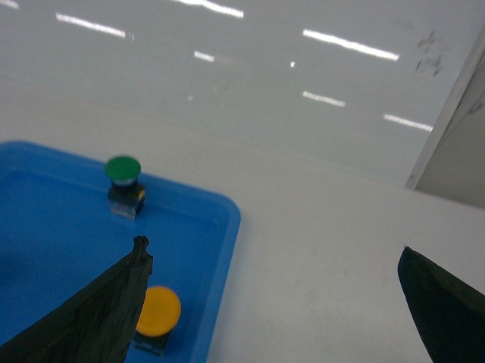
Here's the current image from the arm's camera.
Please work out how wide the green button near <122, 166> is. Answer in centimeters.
Roughly 3.7 cm

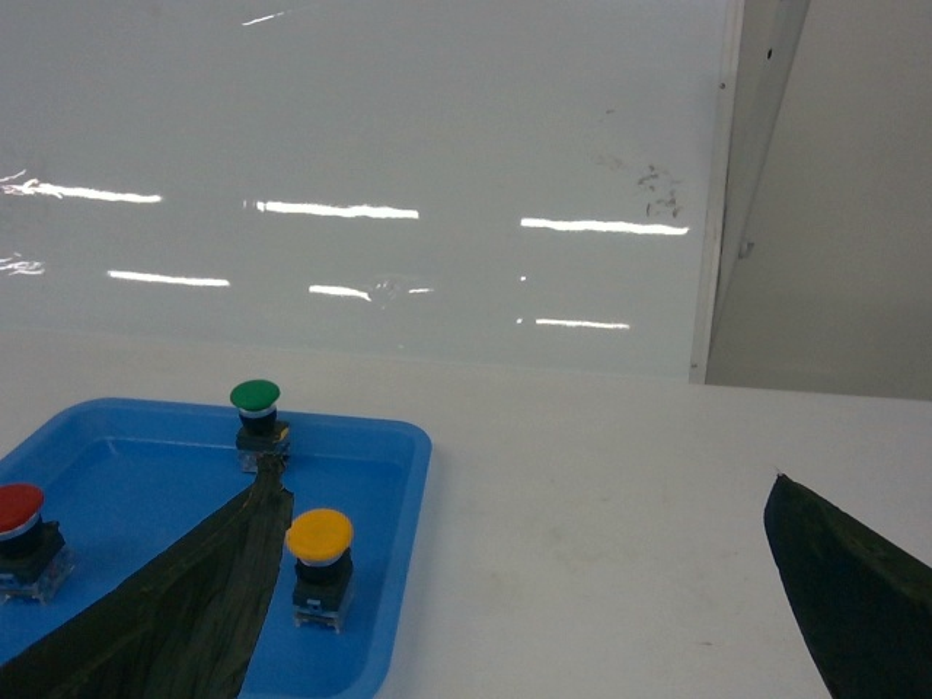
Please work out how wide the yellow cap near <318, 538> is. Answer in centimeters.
Roughly 3.5 cm

